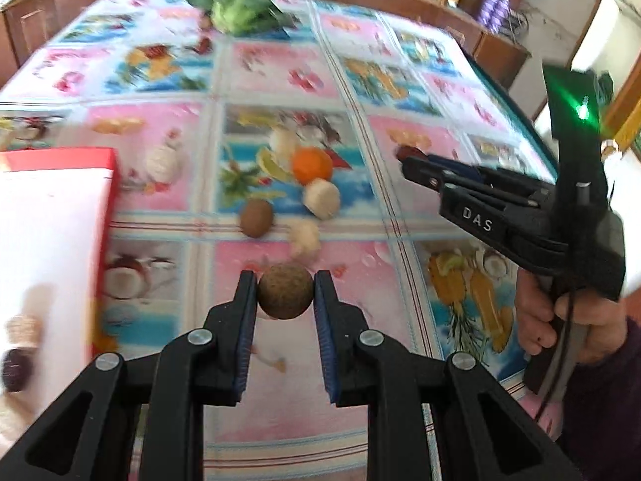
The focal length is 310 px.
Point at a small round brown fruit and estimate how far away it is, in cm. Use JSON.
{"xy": [284, 285], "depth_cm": 11.2}
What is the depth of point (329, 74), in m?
0.35
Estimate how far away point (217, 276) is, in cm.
18.1
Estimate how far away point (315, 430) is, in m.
0.13
